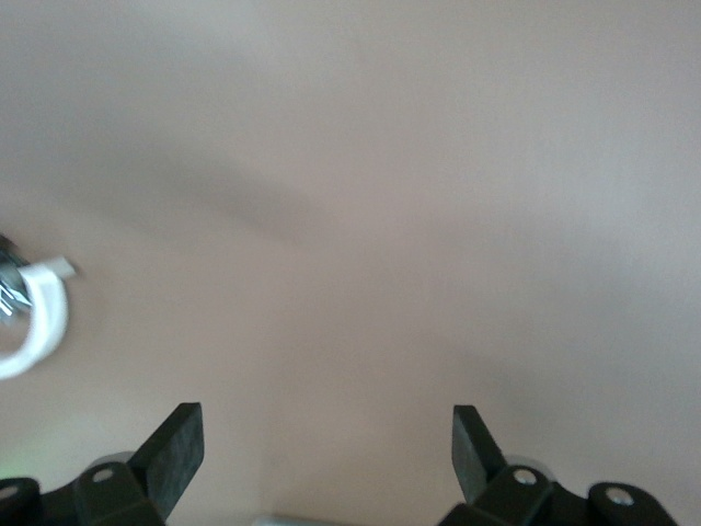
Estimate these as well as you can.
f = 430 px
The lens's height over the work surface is 33.1 centimeters.
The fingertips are 19.9 centimeters off the work surface.
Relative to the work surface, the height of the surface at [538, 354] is 0.0 centimeters.
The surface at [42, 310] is 1.9 centimeters above the work surface.
